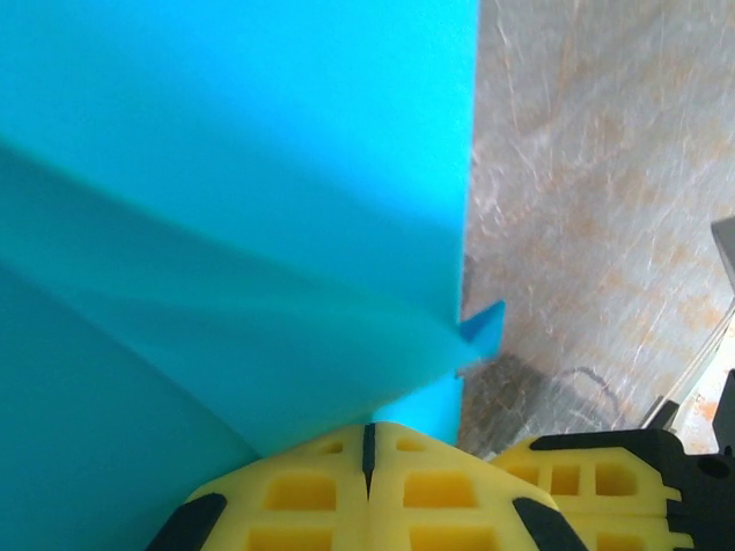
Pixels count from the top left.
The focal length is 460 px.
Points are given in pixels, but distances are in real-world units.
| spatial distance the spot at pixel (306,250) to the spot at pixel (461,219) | 37mm |
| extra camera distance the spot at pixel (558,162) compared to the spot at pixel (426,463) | 38mm |
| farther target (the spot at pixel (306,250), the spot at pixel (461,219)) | the spot at pixel (461,219) |
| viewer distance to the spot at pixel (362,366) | 84mm |
